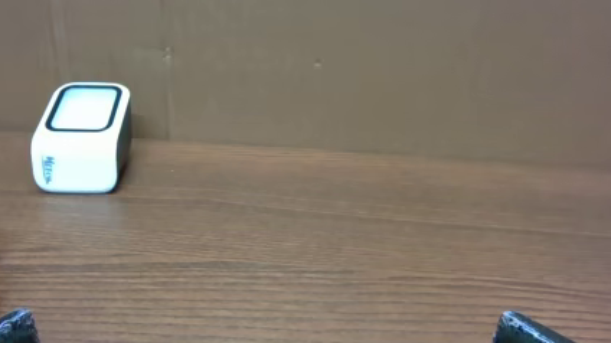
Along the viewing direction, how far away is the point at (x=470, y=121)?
63.3cm.

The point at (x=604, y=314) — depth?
39.0cm.

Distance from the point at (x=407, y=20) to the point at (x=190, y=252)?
37.6cm.

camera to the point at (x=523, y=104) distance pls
62.3cm.

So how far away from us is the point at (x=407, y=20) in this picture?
57.5cm.

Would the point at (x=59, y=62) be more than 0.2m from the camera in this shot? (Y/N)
Y.

